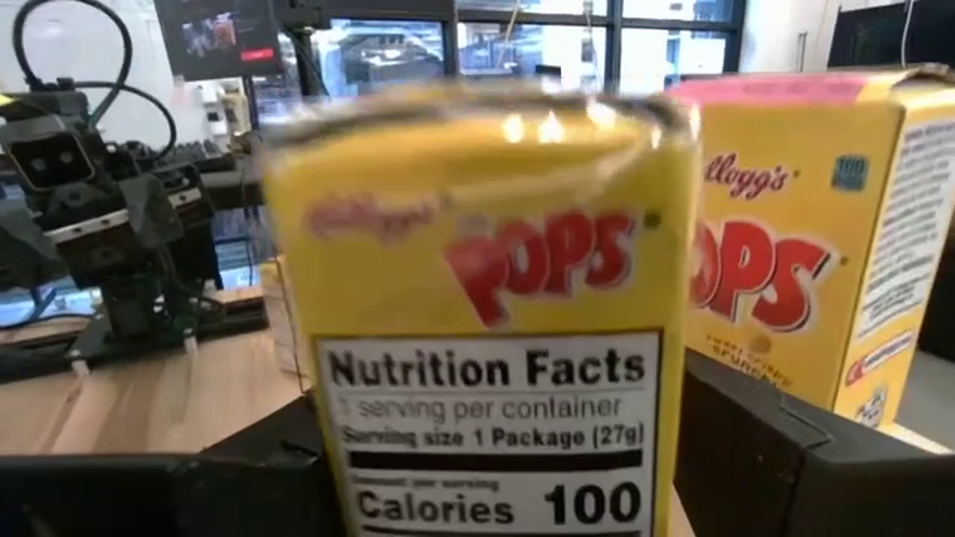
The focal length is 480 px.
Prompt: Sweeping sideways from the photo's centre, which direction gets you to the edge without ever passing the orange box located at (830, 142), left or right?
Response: left

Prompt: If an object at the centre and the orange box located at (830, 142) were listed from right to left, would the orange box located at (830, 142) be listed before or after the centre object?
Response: before

